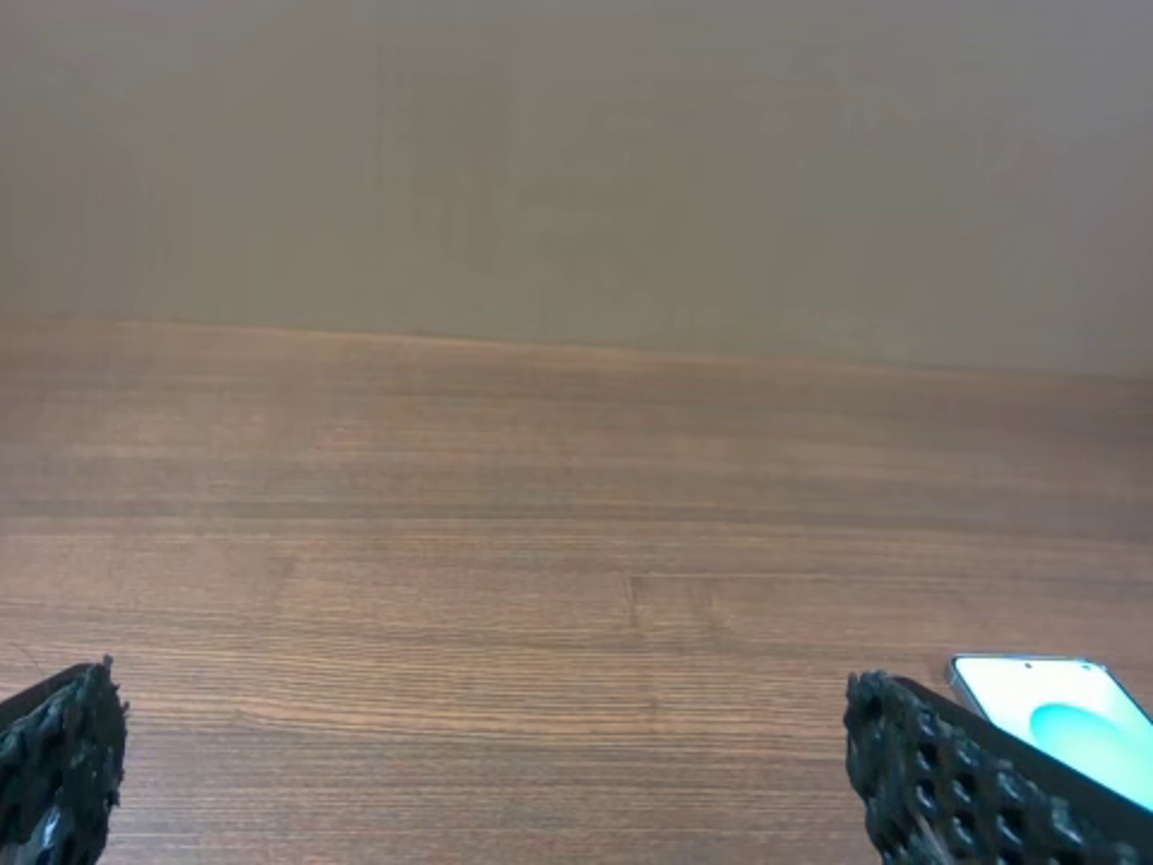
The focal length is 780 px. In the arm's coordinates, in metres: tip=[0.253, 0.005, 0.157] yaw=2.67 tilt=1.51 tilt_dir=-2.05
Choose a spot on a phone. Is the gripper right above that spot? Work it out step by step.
Phone: at (1058, 700)
Going straight down, the gripper lands: below the image
Error right in the image ≈ 0.245 m
Error up in the image ≈ 0.161 m
Image right, in the arm's axes = (cos(yaw), sin(yaw)) = (cos(2.67), sin(2.67)) = (-0.891, 0.454)
Image up, in the arm's axes = (-sin(yaw), cos(yaw)) = (-0.454, -0.891)
Move = error right · image right + error up · image up = 0.245 · (-0.891, 0.454) + 0.161 · (-0.454, -0.891) = (-0.291, -0.032) m
New position = tip + move = (0.253, 0.005) + (-0.291, -0.032) = (-0.038, -0.027) m
Length of the move = √((-0.291)² + (-0.032)²) = 0.293 m
Lined up (within 0.02 m)? 0.293 ≥ 0.02, so no
